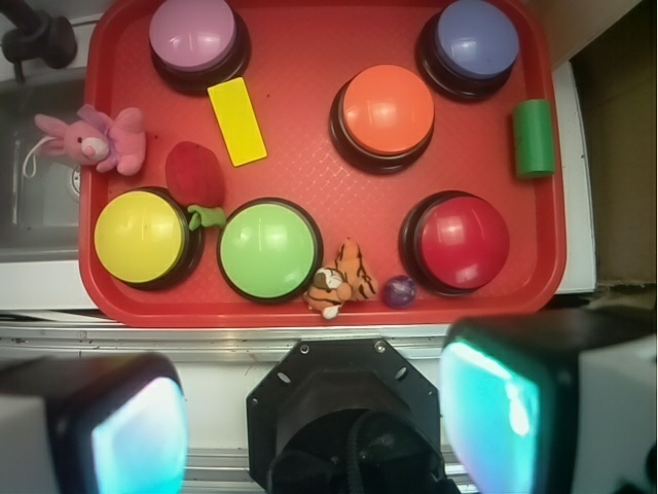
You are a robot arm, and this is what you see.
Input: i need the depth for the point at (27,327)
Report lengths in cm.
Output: The camera is 27.3 cm from the point at (27,327).
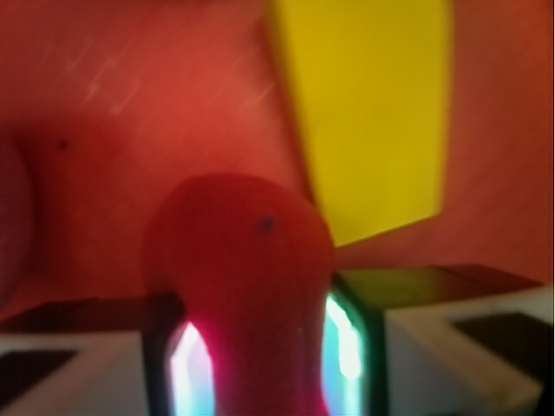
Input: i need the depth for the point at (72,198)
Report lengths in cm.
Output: The camera is 7.5 cm from the point at (72,198).
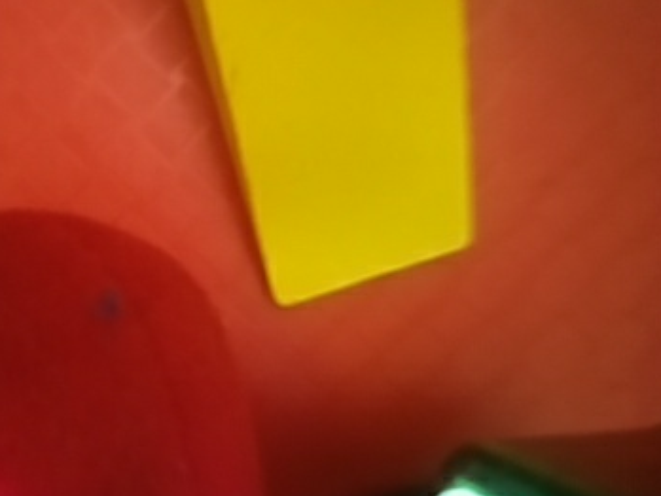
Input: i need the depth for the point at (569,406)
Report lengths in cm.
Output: The camera is 10.3 cm from the point at (569,406).
